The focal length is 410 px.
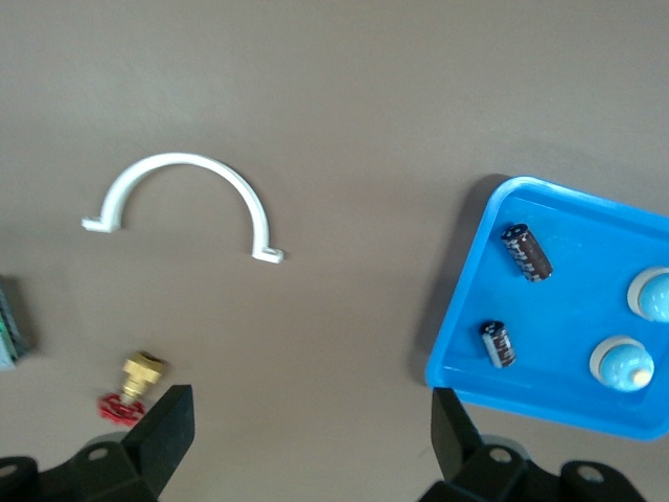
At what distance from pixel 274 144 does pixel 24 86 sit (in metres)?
0.243

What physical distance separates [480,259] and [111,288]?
412 mm

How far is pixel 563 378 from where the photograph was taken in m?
0.505

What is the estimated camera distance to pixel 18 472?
0.096m

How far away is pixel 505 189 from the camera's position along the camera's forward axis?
15.98 inches

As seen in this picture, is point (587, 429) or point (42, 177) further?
point (587, 429)

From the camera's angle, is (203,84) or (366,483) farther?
(366,483)

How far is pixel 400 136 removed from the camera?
1.375 ft

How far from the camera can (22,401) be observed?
472mm

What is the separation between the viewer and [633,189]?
448 millimetres

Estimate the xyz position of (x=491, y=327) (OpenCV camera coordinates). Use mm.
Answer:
(176, 83, 461)

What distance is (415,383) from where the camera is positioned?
49.6 centimetres

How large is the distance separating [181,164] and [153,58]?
0.336 feet

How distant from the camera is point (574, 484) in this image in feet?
0.303

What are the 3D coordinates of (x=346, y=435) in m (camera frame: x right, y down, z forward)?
(0.011, 0.227, 0.510)

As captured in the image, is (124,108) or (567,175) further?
(567,175)

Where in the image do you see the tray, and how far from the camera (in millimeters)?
[570, 313], 482 millimeters

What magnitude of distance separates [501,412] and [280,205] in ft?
1.248
